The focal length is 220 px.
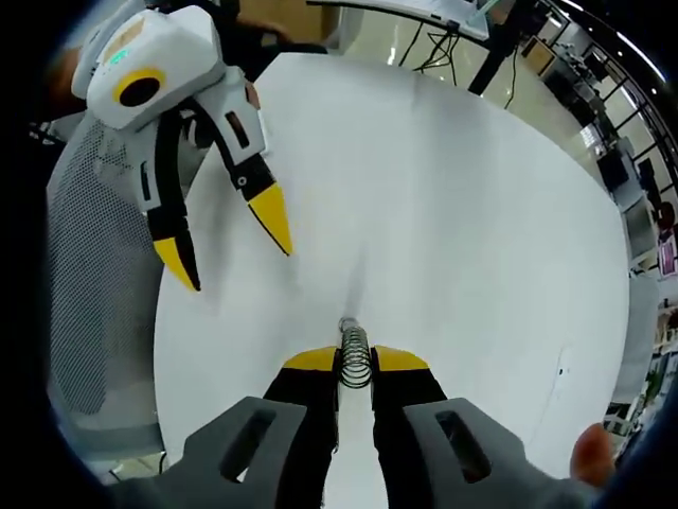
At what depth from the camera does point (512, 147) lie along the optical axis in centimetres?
27.5

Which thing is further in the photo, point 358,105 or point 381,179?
point 358,105

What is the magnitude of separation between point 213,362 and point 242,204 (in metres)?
0.17

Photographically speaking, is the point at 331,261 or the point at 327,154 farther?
the point at 327,154

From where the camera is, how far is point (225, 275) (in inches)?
7.67

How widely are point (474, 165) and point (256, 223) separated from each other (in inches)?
10.90

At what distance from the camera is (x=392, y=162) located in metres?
0.24

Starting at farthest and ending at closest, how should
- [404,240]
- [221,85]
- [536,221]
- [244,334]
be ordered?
[536,221] > [404,240] > [244,334] > [221,85]

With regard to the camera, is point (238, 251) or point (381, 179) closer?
point (238, 251)

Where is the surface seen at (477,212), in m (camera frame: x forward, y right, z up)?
(0.235, 0.155, 0.046)

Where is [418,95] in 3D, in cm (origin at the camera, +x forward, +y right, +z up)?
(27.7, 11.1, 24.1)

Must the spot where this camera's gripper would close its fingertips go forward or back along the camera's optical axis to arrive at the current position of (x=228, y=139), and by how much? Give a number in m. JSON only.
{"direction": "back", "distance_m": 0.019}

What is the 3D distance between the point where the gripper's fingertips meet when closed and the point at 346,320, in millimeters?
70

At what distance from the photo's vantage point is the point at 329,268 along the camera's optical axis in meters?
0.21

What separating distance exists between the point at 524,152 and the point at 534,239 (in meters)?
0.17

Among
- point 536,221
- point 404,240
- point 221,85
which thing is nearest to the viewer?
point 221,85

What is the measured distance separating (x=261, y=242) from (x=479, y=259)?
232 mm

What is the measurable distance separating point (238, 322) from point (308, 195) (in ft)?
0.47

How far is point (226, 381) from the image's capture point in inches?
6.70

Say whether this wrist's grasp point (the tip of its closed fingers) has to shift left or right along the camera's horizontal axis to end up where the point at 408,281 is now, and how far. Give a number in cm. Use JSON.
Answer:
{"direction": "right", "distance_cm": 5.4}

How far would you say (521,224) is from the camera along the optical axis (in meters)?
0.24

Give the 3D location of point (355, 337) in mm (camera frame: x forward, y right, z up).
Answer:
(131, 5, -53)

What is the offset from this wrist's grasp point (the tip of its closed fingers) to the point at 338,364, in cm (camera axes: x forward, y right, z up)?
(-3.3, -0.8, 1.1)

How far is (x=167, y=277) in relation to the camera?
0.614 feet

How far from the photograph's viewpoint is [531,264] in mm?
228

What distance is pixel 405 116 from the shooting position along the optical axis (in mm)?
261

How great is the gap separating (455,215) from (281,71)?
345mm
